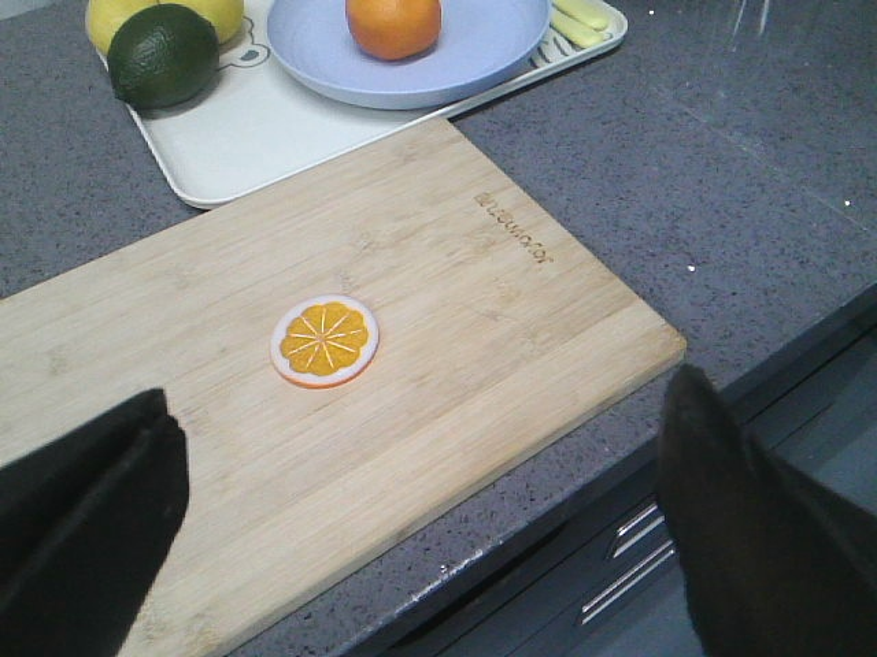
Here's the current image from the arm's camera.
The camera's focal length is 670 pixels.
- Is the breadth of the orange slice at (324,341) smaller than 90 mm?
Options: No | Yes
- Yes
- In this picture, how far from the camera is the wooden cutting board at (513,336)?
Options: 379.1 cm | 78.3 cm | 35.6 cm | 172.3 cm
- 35.6 cm
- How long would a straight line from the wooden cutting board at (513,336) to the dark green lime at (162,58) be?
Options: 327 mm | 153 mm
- 327 mm
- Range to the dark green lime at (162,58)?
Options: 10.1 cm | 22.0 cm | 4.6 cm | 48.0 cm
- 48.0 cm
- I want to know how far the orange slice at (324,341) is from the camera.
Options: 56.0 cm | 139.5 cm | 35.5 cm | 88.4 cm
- 35.5 cm
